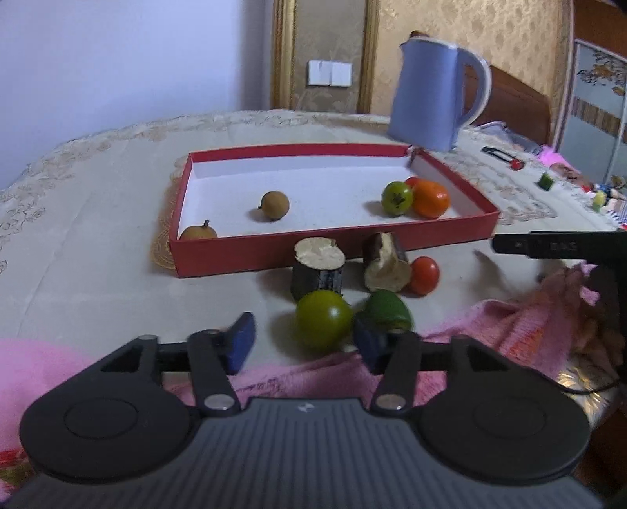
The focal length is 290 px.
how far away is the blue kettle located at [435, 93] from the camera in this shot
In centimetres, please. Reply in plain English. The blue kettle located at [435, 93] sits 46.7 centimetres from the camera.
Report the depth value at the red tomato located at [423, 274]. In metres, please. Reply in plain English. Looking through the camera, the red tomato located at [423, 274] is about 0.196 metres away.
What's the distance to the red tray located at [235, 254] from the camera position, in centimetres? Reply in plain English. From the viewpoint of this photo, the red tray located at [235, 254] is 20.1 centimetres away.
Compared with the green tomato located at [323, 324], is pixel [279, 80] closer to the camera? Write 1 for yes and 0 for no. 0
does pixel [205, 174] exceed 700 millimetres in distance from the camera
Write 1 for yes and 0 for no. 0
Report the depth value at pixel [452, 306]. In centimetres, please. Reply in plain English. The distance from the camera to pixel [452, 306] is 19.6 centimetres.
